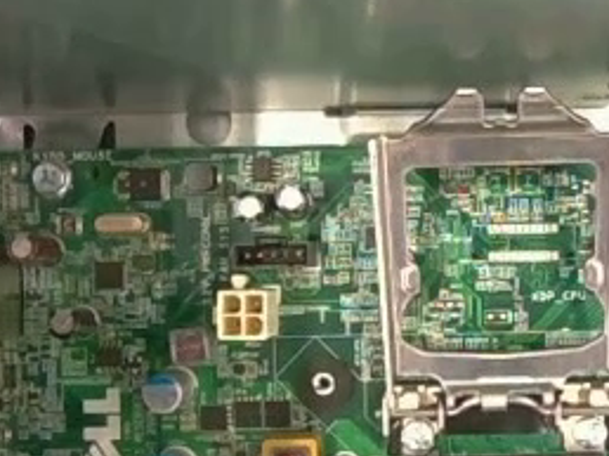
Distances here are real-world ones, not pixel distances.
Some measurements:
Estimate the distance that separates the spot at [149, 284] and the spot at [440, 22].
approx 3.9 inches
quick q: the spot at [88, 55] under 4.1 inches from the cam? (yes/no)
no
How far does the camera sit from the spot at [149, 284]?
I'd estimate 8.0 inches.
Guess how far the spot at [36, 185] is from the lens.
I'd say 8.1 inches.
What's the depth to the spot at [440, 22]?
It's 5.1 inches away.
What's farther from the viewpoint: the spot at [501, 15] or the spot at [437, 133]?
I think the spot at [437, 133].
